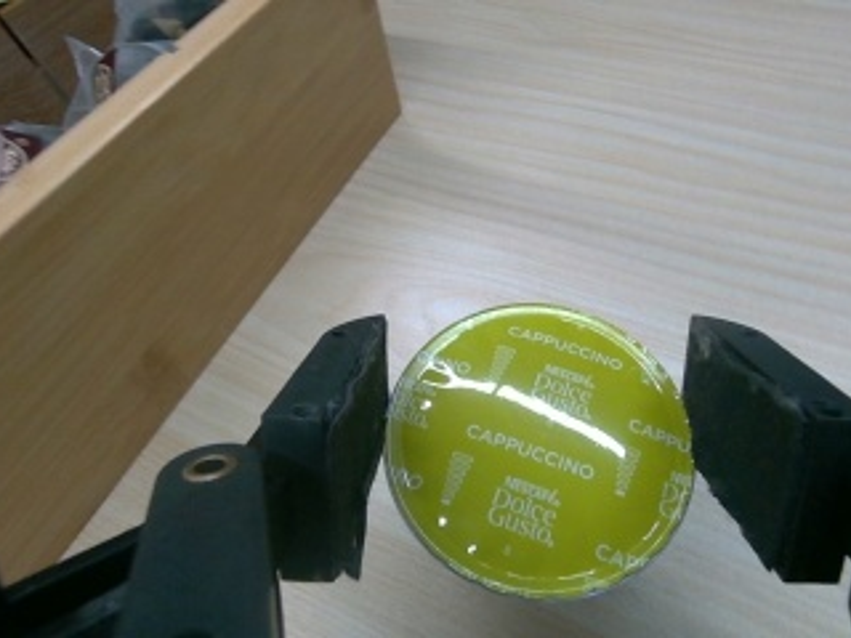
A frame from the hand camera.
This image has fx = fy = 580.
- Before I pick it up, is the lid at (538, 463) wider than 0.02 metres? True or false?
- true
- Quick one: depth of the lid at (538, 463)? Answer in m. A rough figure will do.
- around 0.08 metres
